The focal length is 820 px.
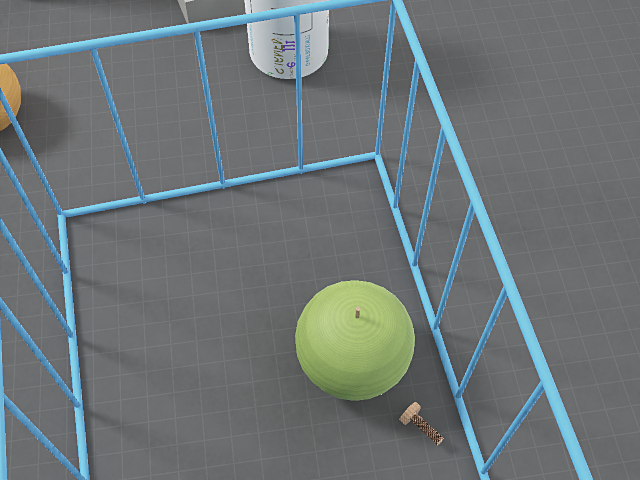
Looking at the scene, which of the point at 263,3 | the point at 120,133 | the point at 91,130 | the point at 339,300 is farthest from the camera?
the point at 91,130

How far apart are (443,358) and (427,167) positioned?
0.15m

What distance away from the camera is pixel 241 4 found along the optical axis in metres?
0.64

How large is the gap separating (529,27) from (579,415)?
0.32 m

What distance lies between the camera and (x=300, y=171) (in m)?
0.57

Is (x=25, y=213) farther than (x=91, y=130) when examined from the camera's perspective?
No

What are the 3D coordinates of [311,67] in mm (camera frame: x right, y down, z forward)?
(-6, -129, 611)

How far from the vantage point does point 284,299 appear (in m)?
0.53

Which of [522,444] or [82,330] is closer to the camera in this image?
[522,444]

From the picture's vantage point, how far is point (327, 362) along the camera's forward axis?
450 mm

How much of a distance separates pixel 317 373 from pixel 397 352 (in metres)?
0.05

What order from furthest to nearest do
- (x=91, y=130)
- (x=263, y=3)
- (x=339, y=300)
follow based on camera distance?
(x=91, y=130) → (x=263, y=3) → (x=339, y=300)

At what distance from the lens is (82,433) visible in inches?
18.80

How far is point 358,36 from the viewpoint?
0.64 meters

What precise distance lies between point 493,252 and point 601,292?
0.20 metres

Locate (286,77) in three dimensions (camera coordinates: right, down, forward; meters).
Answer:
(-0.025, -0.122, 0.612)

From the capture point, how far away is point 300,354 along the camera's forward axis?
0.47 metres

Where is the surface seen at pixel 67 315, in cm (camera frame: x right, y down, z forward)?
(-15.9, 4.8, 51.6)

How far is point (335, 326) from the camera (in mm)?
450

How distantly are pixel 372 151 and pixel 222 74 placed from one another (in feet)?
0.44

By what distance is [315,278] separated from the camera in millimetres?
536

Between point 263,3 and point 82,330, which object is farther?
point 263,3

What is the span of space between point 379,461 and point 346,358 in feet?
0.24
